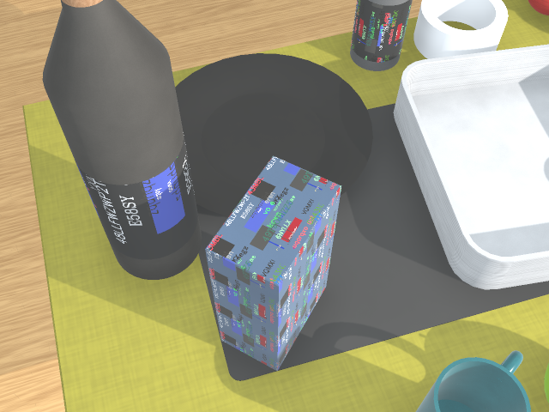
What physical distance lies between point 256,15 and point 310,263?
74.48 inches

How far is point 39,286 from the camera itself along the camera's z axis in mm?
1616

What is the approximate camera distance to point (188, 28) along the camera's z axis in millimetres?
2185

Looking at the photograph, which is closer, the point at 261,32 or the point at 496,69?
the point at 496,69

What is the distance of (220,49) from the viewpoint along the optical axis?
2.125m

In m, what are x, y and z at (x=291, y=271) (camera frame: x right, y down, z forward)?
(0.012, 0.045, 0.429)

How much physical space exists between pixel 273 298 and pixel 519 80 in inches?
18.87

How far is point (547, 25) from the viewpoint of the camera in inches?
32.01

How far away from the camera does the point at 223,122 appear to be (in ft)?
2.327

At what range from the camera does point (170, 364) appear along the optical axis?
554 mm

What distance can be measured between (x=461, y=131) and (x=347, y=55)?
0.578 ft

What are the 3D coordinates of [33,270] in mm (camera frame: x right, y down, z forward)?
(-638, 171, 1642)

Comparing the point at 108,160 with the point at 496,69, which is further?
the point at 496,69

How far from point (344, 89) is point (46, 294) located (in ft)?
3.820

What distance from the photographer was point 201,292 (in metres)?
0.594

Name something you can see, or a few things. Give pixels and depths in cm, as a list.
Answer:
- plate [268, 122]: 70.9 cm

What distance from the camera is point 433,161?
2.013 feet

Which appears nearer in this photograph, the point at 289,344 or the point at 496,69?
the point at 289,344
